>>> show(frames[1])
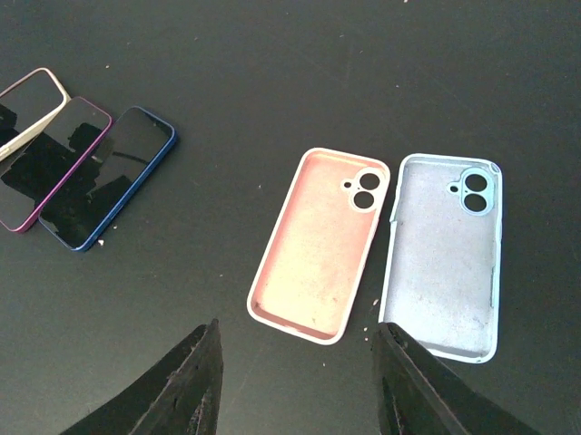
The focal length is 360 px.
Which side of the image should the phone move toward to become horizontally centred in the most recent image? right
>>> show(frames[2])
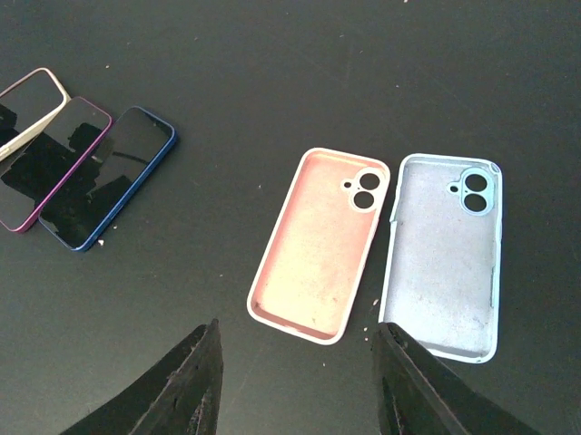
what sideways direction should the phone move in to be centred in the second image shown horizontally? right
